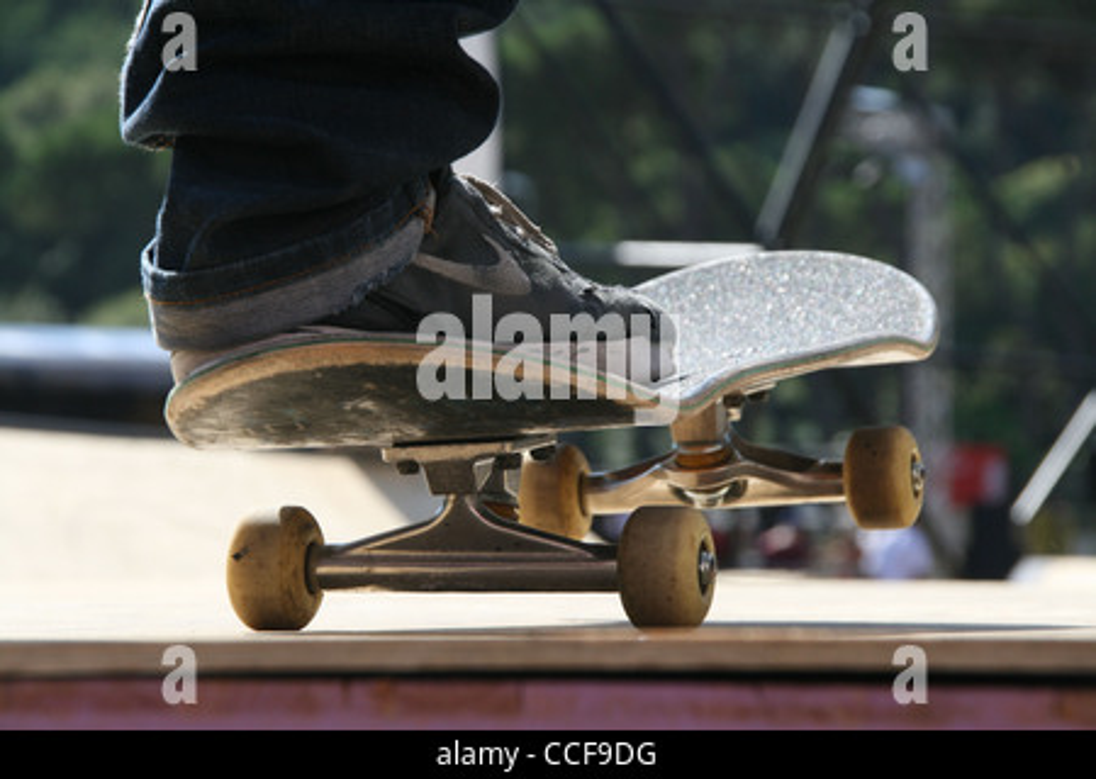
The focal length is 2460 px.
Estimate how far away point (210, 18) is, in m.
1.022
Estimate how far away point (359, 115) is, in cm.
102.1
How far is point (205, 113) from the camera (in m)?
1.012
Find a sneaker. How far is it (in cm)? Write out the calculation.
Location: (495, 293)
Edges: (179, 351), (670, 322)
Size in pixels = sqrt((670 - 179)^2 + (351 - 322)^2) = 492 px
Physical size: about 21.5 cm
Distance = focal length * physical size / size in pixels = 2460 * 21.5 / 492 = 107.5 cm
